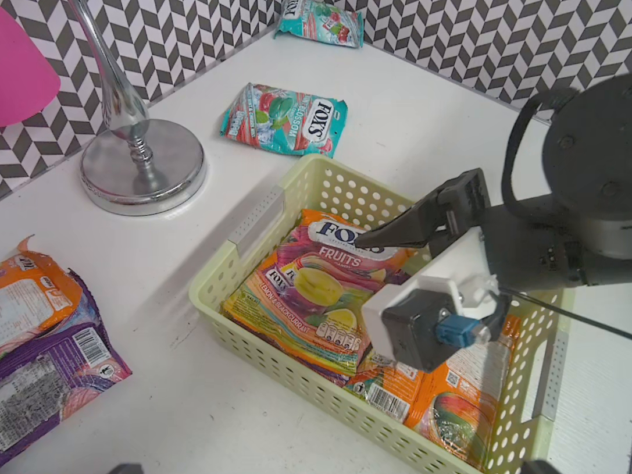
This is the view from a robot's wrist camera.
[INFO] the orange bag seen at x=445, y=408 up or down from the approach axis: down
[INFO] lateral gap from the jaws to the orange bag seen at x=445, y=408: 4.6 in right
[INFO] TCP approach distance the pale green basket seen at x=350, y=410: 6.4 in
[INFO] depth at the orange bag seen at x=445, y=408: 13.4 in
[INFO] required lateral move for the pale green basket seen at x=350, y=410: right
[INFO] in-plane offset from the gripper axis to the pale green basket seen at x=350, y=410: 1.3 in right and 6.4 in down
